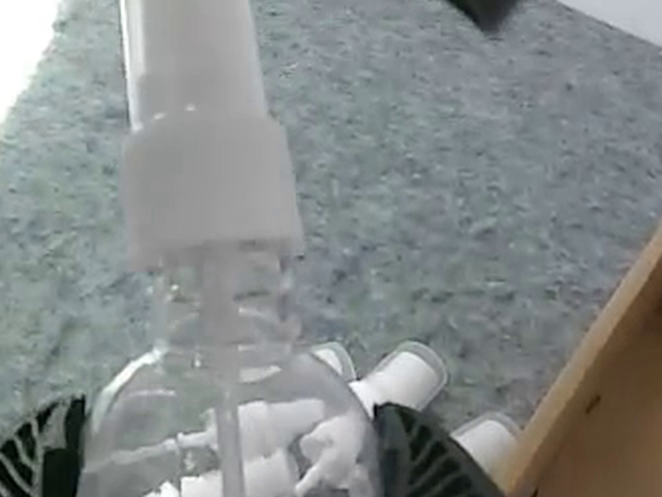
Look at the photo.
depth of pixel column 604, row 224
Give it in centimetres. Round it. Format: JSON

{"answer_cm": 45}

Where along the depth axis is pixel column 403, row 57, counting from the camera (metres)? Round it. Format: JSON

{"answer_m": 0.53}

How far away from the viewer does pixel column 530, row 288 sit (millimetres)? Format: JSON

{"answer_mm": 409}

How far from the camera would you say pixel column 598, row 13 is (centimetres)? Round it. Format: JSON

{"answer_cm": 59}

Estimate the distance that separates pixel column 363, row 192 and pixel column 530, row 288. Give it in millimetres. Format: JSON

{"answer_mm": 90}

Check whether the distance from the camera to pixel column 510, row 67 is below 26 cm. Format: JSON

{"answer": false}

